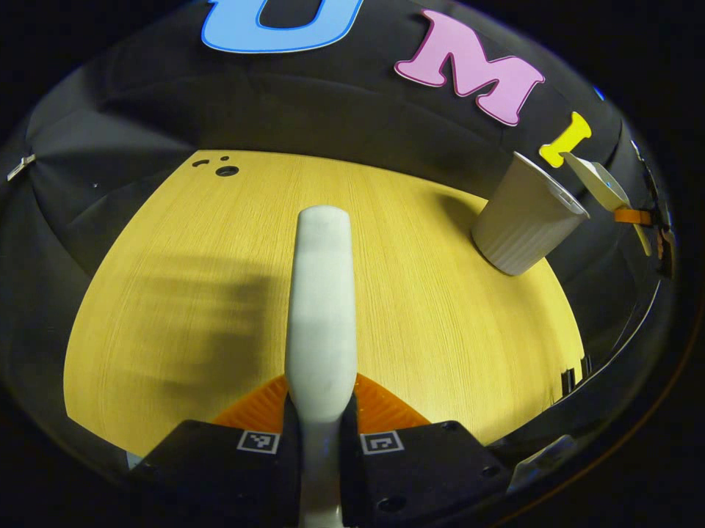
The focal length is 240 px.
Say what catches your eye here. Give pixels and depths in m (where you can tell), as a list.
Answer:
- broom (322, 308): 0.114 m
- table (200, 293): 0.252 m
- bin (527, 224)

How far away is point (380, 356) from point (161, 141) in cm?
71.0

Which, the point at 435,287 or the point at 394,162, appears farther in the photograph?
the point at 394,162

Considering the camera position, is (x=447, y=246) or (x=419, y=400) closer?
(x=419, y=400)

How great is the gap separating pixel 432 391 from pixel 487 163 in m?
0.65

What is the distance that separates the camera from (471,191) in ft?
2.12

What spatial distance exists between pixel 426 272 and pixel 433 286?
3.1 cm

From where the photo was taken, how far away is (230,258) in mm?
300

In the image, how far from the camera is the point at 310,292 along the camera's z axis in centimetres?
11.7

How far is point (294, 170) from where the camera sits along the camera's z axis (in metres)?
0.49

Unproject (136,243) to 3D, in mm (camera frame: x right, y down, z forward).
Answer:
(-343, -43, 259)

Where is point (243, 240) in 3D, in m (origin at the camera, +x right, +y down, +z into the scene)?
(-0.164, -0.042, 0.326)

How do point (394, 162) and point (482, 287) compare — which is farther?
point (394, 162)

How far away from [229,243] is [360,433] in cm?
32.7

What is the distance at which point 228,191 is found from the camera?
0.39 m

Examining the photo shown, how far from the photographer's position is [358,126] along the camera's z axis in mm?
459

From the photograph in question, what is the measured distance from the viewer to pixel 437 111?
16.09 inches

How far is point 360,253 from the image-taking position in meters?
0.37
